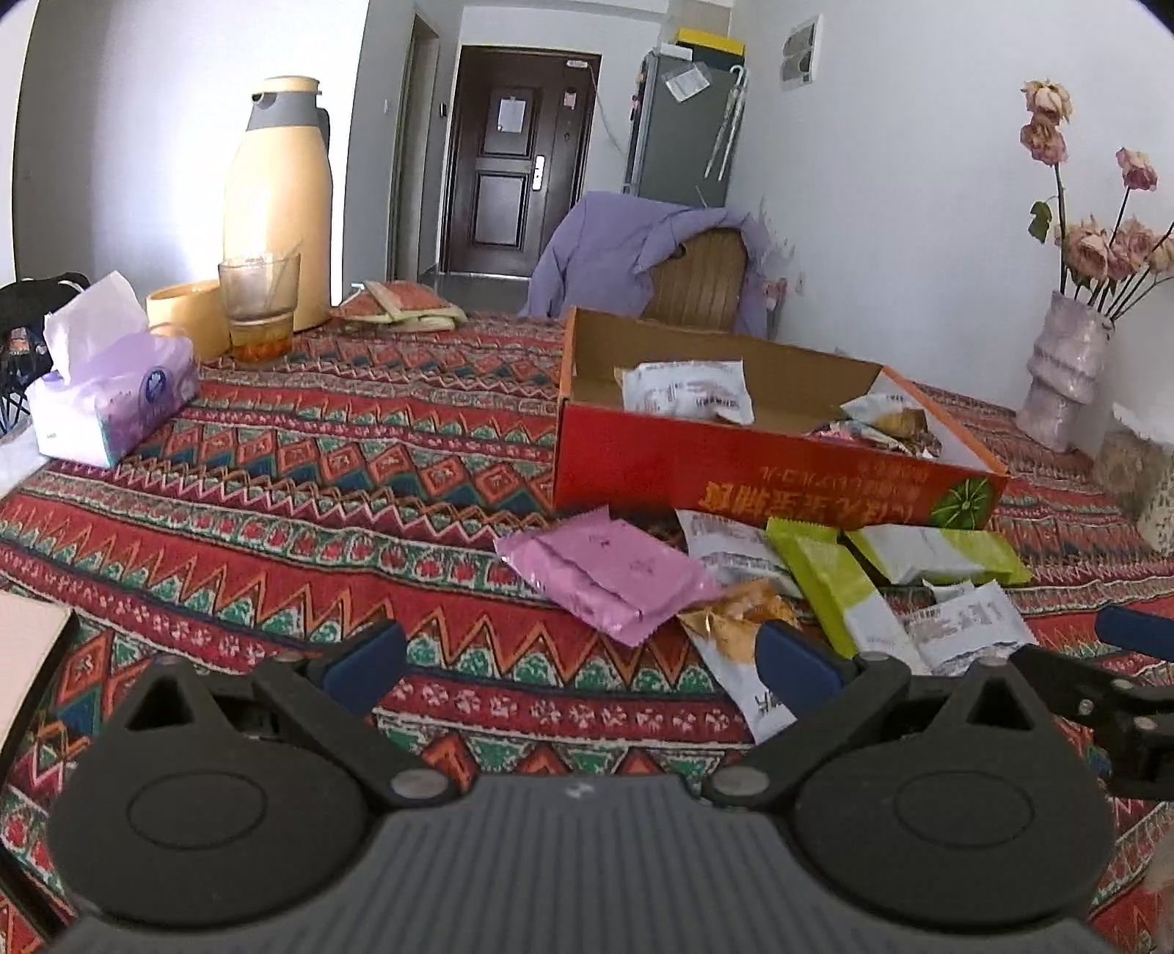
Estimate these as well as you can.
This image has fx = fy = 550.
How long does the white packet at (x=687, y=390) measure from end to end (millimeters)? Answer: 75
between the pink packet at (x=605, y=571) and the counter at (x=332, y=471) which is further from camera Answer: counter
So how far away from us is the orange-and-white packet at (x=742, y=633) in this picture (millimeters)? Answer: 234
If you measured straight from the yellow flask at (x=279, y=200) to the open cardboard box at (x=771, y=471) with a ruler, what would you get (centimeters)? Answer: 56.9
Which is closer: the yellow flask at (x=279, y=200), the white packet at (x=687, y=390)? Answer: white packet
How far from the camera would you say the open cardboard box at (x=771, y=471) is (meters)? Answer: 0.309
